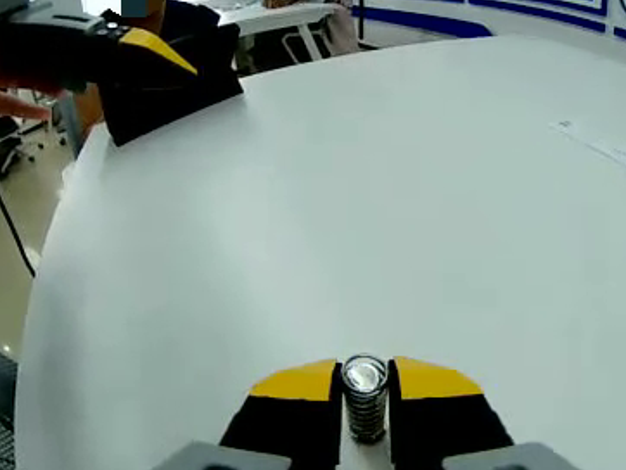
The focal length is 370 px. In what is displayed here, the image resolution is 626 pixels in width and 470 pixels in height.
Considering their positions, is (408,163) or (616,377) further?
(408,163)

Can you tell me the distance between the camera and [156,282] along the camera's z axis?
0.806 feet

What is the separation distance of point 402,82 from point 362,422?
1.667 ft

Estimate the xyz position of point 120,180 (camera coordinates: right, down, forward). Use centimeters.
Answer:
(-22.6, -5.6, 38.0)

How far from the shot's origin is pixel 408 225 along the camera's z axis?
0.257 meters

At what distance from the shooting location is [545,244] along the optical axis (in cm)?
21.6

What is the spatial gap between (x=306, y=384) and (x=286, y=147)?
12.60 inches

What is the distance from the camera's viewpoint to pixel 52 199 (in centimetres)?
211.6

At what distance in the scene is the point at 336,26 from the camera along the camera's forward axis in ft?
7.092

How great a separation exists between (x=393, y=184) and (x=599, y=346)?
206 mm

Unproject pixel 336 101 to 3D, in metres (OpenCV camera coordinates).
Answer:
(0.029, -0.183, 0.477)

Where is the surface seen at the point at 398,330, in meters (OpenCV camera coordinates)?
(0.045, 0.053, 0.191)

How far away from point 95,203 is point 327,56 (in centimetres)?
221.7

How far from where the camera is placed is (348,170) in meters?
0.328

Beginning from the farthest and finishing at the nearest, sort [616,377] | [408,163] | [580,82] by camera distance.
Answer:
[580,82] → [408,163] → [616,377]

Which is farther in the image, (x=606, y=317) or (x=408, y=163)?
(x=408, y=163)

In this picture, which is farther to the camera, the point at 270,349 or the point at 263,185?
the point at 263,185

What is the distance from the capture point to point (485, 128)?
360mm

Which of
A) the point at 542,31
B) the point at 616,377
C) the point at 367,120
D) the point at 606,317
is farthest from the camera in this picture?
the point at 542,31

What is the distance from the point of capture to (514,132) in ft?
1.143

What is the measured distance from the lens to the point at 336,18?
2.143 metres

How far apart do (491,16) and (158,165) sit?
8.679 ft

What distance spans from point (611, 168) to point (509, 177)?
0.125 m
